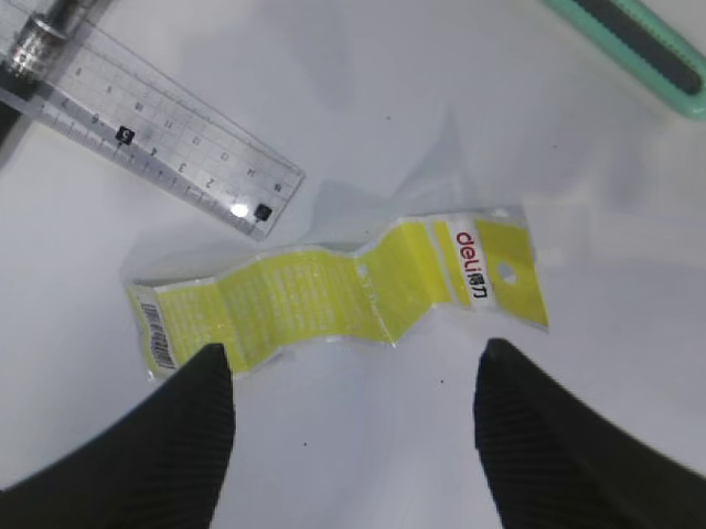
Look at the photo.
[request] Is the gap between the fingertips and the mint-green knife seen at (645, 56) smaller than 80 mm?
1. No
2. Yes
[reply] 1.
[request] In 3D, how far are the fingertips from the waste paper seen at (343, 291)?
1. 119 mm
2. 63 mm
3. 223 mm
4. 34 mm
[reply] 2.
